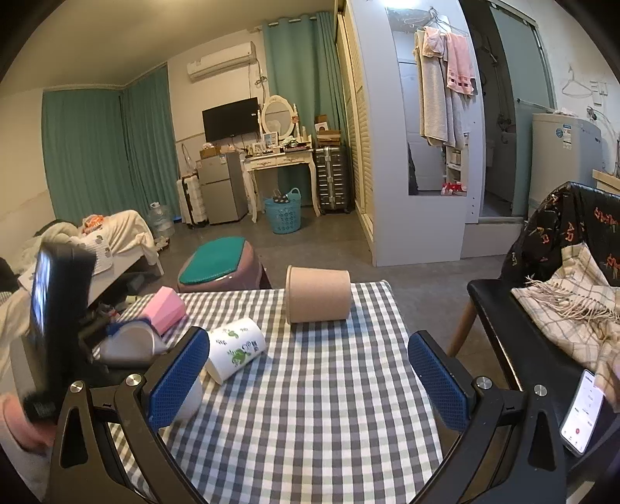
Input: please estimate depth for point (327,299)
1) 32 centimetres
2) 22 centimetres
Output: 1
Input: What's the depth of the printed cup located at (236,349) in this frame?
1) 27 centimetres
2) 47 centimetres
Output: 1
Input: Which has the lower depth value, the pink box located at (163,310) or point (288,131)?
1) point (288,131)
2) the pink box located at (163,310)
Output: 2
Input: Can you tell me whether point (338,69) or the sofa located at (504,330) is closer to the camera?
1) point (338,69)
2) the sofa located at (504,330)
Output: 2
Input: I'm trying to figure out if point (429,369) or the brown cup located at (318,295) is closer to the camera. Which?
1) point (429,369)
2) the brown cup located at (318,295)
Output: 1
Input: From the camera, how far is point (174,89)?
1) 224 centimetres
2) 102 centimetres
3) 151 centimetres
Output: 1
